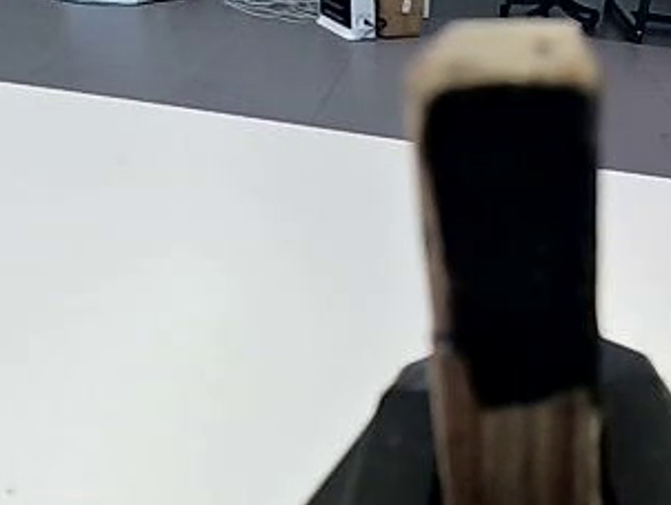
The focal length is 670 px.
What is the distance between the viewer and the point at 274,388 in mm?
278

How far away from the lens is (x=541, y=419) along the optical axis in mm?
56

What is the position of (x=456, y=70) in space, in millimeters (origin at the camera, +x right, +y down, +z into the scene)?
(10, -15, 56)

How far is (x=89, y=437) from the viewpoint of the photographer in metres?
0.259

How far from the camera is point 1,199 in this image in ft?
1.359

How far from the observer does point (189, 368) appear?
0.291 metres

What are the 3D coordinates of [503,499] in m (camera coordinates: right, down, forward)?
(0.015, 0.023, 0.058)

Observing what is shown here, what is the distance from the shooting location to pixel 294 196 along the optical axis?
42.5 cm

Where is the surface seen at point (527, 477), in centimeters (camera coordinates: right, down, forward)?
(1.7, 2.0, 5.7)

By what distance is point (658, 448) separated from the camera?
60 mm

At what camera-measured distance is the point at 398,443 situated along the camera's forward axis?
0.067 metres

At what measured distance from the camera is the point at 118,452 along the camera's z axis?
0.252 m
